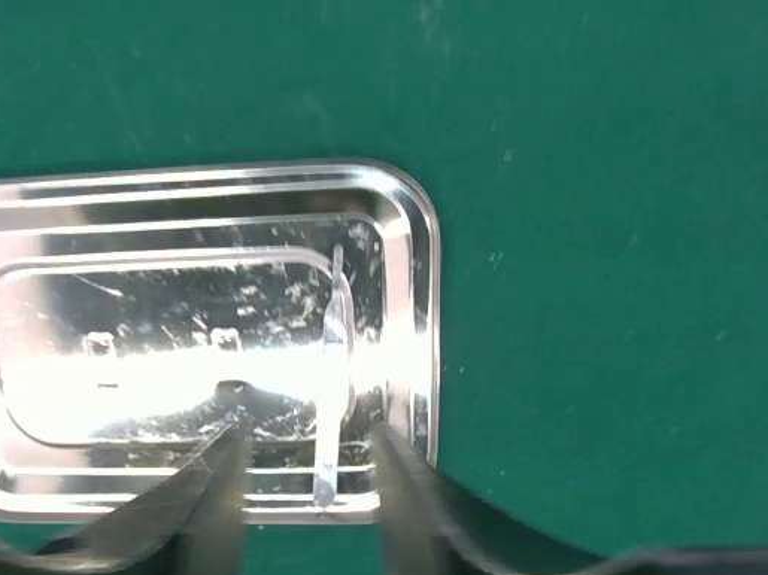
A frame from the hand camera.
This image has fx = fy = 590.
1. How far left or right of the fingertips is the steel tray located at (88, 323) in centimetres? Tell me briefly.
Maybe 10.3 cm to the left.
2. What's the approach-axis offset to the steel tray from the fingertips in centimetres? Tell me briefly.
Still 10.6 cm.
